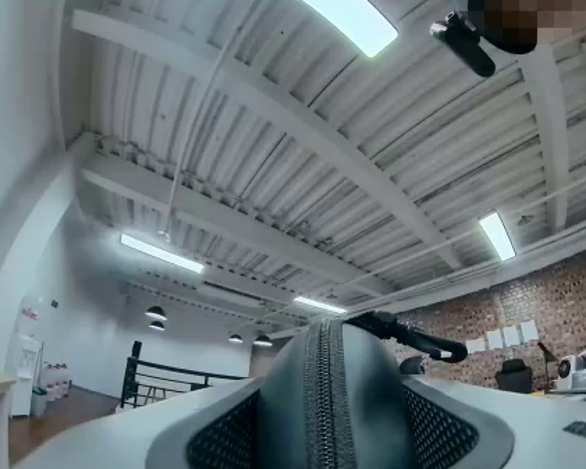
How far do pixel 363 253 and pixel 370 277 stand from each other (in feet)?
2.709

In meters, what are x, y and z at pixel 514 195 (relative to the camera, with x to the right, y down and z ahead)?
(2.738, -0.648, 1.810)

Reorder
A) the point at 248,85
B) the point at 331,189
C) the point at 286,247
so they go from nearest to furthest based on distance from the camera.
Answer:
the point at 248,85 < the point at 331,189 < the point at 286,247

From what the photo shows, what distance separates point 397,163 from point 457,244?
1.916 meters

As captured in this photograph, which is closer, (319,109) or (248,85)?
(248,85)

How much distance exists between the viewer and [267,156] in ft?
7.312

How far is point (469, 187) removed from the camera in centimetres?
196.9

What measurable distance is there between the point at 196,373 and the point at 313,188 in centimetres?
392.9

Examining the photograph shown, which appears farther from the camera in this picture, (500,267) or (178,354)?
(178,354)

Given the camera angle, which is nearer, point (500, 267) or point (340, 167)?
point (340, 167)

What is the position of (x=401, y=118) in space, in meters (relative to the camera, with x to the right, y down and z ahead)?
(0.914, -1.077, 1.655)

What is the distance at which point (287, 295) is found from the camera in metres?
5.109

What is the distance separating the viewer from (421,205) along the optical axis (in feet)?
7.784

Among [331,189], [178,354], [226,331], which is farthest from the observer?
[226,331]

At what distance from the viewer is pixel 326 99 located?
66.17 inches

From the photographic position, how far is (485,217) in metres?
1.536

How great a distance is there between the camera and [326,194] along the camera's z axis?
2.525 metres

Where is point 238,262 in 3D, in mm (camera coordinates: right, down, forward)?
(-1092, 538, 4228)

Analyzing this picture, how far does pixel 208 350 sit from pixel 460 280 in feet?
23.967

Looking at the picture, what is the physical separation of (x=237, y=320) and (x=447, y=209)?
7060 millimetres

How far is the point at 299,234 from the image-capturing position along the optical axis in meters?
3.211

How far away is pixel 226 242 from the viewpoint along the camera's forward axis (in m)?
3.664

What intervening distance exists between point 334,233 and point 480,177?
6.802 feet
